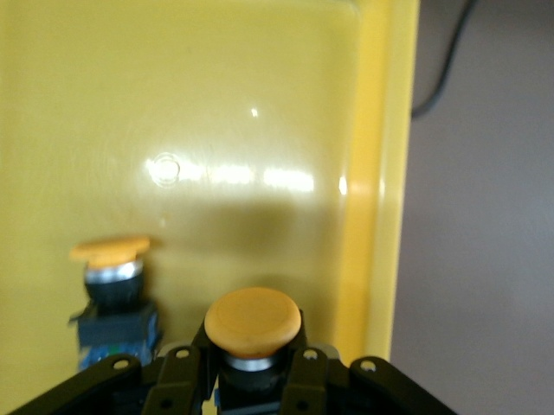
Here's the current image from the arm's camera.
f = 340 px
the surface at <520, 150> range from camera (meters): 0.22
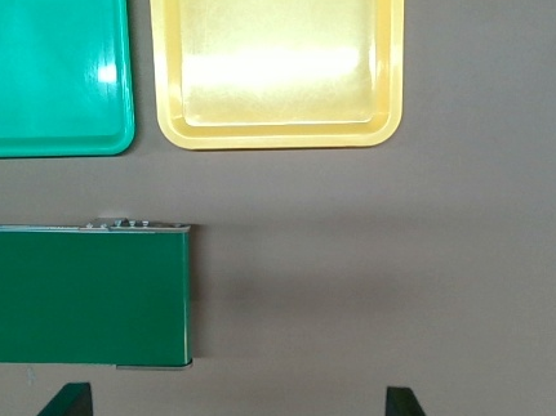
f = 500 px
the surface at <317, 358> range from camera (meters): 0.61
